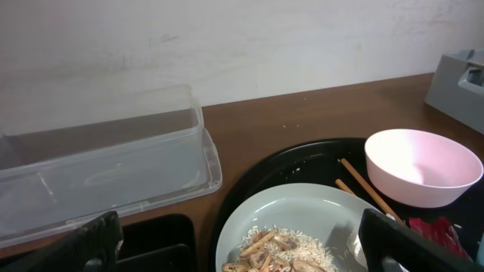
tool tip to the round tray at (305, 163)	30.8 cm
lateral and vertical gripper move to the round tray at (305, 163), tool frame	right by 10.0 cm; down by 13.6 cm
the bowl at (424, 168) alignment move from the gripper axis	right by 25.9 cm; down by 12.0 cm
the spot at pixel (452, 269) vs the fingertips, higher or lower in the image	lower
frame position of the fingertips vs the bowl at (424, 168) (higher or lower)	lower
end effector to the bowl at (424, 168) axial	21.9 cm
